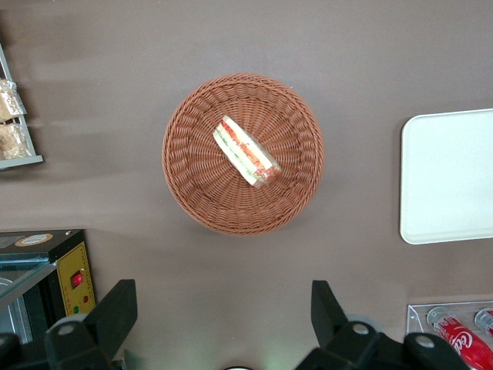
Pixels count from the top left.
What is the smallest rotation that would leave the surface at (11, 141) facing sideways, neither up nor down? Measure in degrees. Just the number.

80

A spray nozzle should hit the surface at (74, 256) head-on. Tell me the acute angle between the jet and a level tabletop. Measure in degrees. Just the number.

1

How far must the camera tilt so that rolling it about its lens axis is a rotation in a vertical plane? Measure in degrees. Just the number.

78

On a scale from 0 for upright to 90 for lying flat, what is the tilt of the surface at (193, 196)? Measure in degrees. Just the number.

34

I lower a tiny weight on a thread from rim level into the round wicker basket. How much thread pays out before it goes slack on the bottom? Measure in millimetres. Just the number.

46

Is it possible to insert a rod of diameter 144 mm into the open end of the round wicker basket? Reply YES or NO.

YES

